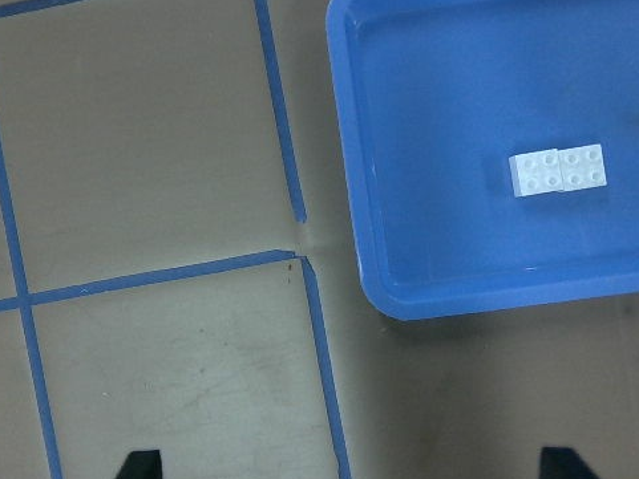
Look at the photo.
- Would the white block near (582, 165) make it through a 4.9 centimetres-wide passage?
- Yes.
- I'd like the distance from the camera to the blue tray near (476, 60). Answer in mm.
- 492 millimetres.
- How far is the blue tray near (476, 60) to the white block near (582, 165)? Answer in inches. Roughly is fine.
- 5 inches.
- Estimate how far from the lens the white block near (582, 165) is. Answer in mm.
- 470 millimetres.
